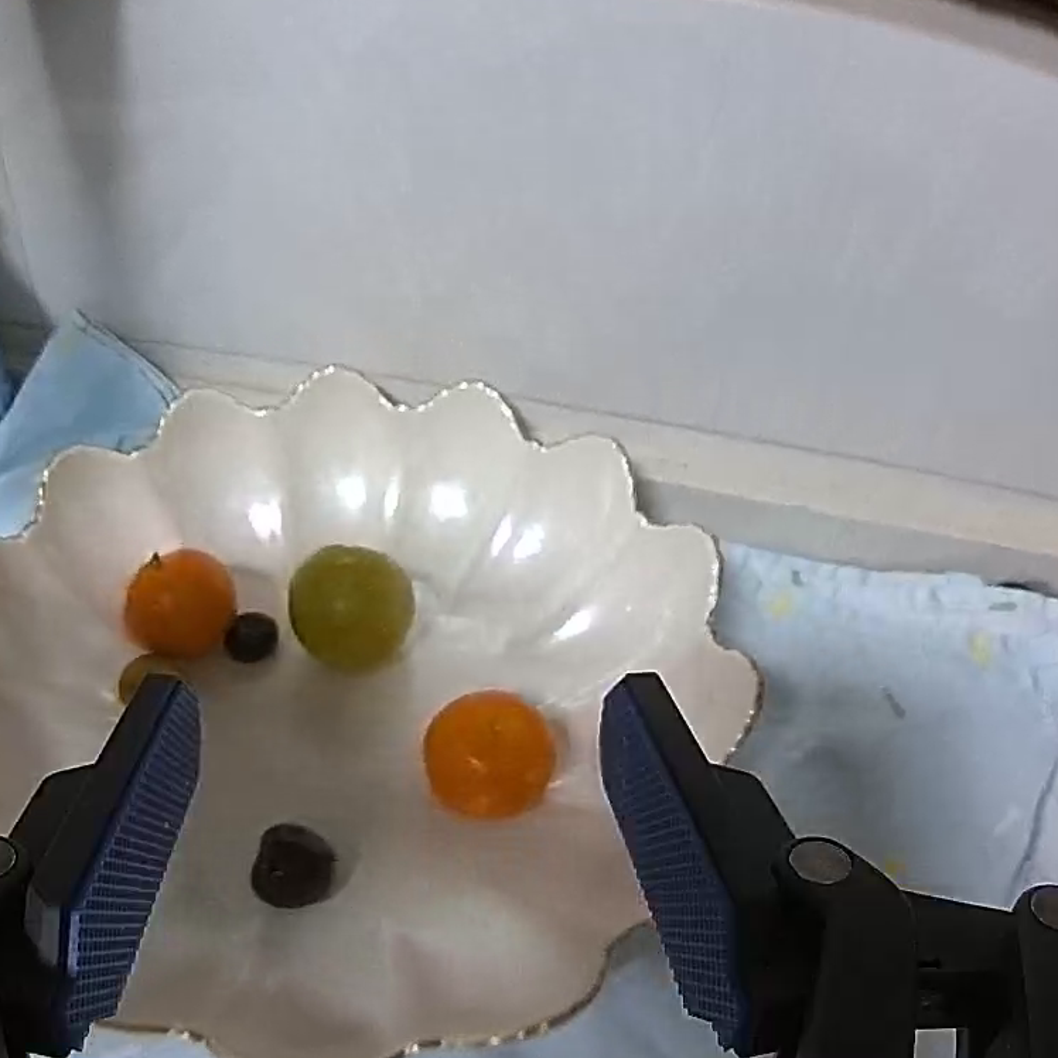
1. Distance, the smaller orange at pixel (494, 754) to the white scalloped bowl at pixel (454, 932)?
about 0.061 m
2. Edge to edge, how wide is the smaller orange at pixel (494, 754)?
about 0.044 m
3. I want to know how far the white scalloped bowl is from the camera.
about 0.248 m
